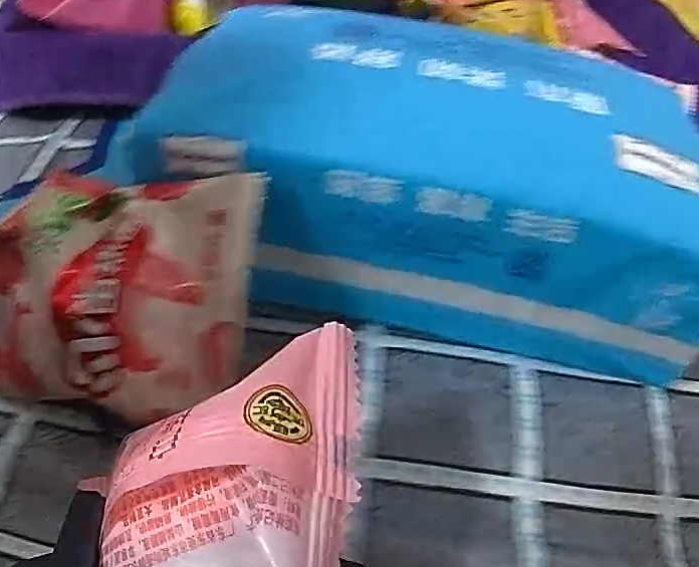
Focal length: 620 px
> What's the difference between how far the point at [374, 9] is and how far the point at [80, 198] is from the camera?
About 0.16 metres.
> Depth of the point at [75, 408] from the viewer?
About 0.14 metres.
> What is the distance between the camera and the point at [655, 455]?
About 0.15 metres.
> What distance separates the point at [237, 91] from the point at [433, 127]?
About 0.05 metres.
